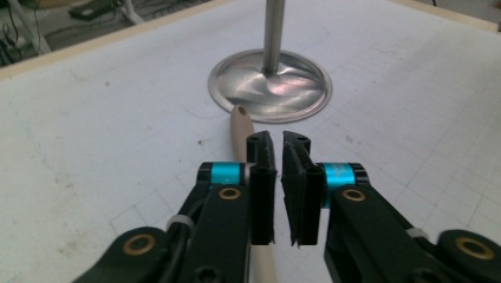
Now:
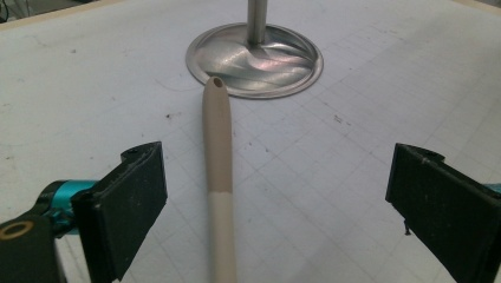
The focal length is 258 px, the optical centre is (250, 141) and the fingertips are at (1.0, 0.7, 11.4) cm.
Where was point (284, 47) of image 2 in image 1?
[295, 71]
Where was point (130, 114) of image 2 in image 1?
[166, 142]
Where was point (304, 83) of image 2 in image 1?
[316, 106]
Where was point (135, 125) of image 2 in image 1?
[172, 152]
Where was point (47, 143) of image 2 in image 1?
[99, 171]
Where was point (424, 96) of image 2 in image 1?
[425, 113]
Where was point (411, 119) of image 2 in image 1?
[414, 136]
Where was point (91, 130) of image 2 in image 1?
[135, 158]
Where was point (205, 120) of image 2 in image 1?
[234, 146]
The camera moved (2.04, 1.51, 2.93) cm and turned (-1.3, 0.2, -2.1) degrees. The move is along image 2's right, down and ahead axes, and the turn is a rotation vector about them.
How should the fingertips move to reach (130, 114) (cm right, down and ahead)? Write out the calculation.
Same point in image 1: (166, 142)
Lens distortion: small
With the camera's turn undone = (166, 142) rotated by (1.3, -0.2, 2.1) degrees = (165, 133)
Disparity in x = 165 - 130 = 35 px
Pixels from centre = 165 - 250 = -85 px
Depth = (focal length · move right - pixels from centre · move ahead) / disparity = (258 · 2.04 - (-85) · 2.93) / 35 = (526.32 - (-249.05)) / 35 = 775.37 / 35 = 22.2 cm
Right of the camera = (x - centre x) · depth / focal length = (130 - 250) · 22.2 / 258 = -10.3 cm
Down from the camera = (y - centre y) · depth / focal length = (114 - 141) · 22.2 / 258 = -2.3 cm
Offset = (right, down, depth) - fingertips = (-10.3, -2.3, 22.2) - (1.0, 0.7, 11.4) = (-11.3, -3.0, 10.8) cm
If I closed now, would that point be between the fingertips? no
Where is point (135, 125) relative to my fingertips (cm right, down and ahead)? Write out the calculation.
Same point in image 1: (172, 152)
Lens distortion: small
With the camera's turn undone = (172, 152) rotated by (1.3, -0.2, 2.1) degrees = (171, 143)
Disparity in x = 171 - 135 = 36 px
Pixels from centre = 171 - 250 = -79 px
Depth = (focal length · move right - pixels from centre · move ahead) / disparity = (258 · 2.04 - (-79) · 2.93) / 36 = (526.32 - (-231.47)) / 36 = 757.79 / 36 = 21.0 cm
Right of the camera = (x - centre x) · depth / focal length = (135 - 250) · 21.0 / 258 = -9.4 cm
Down from the camera = (y - centre y) · depth / focal length = (125 - 141) · 21.0 / 258 = -1.3 cm
Offset = (right, down, depth) - fingertips = (-9.4, -1.3, 21.0) - (1.0, 0.7, 11.4) = (-10.4, -2.0, 9.6) cm
If I closed now, would that point be between the fingertips? no
